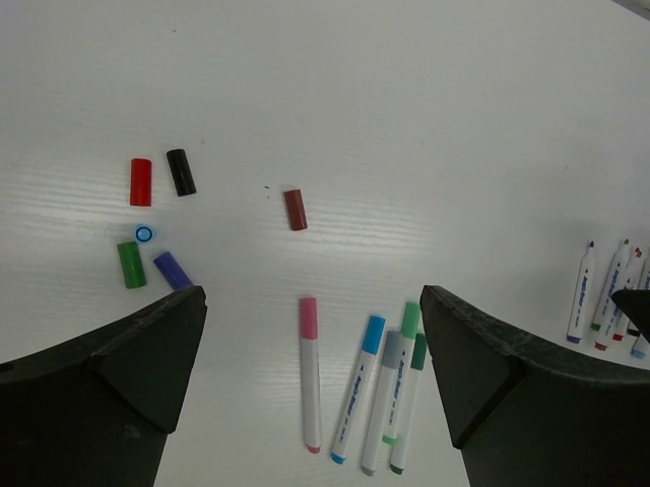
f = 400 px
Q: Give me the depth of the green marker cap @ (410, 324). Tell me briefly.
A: Depth: 34.0 cm.
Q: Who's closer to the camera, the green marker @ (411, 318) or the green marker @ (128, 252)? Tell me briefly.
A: The green marker @ (128, 252), by the look of it.
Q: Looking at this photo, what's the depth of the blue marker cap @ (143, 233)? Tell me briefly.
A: Roughly 25.8 cm from the viewpoint.
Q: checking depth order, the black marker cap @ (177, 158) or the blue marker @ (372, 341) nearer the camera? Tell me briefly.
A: The black marker cap is nearer the lens.
